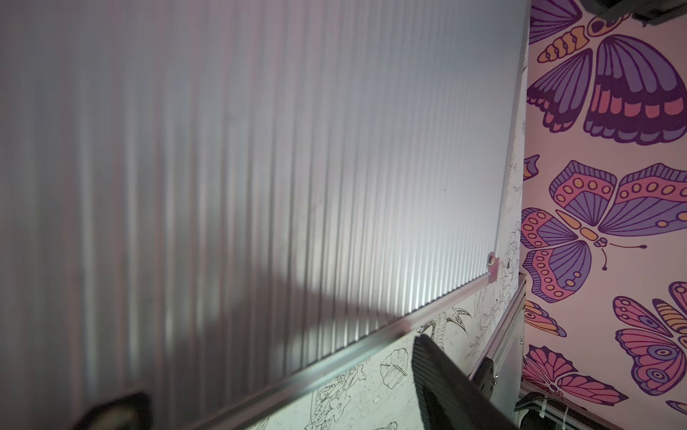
(1) in the picture how much farther away pixel (x=550, y=268) is than pixel (x=459, y=321)
(in m) Tell me briefly.
Solution: 0.155m farther.
(2) in the picture how much farther away pixel (x=540, y=264) is than pixel (x=600, y=219)
(in m) Tell me briefly.
Solution: 0.083m farther.
(3) in the picture how much farther away pixel (x=559, y=163) is than pixel (x=372, y=395)
(in m) Tell me briefly.
Solution: 0.198m farther.
(4) Need depth of pixel (x=429, y=374) from the camera. (in m) Answer in a sentence.
Solution: I'd say 0.081m.
(5) What is the Euclidean distance between pixel (x=540, y=264) and pixel (x=600, y=219)? (in m) Tell me briefly.
Solution: roughly 0.120m
(6) How far is pixel (x=429, y=374) to pixel (x=550, y=268)? (in m) Tell me briefly.
Solution: Around 0.528m.
(7) What's the length of the vector from pixel (x=372, y=395) to pixel (x=559, y=163)? (in m) Answer in a sentence.
Solution: It's about 0.445m.
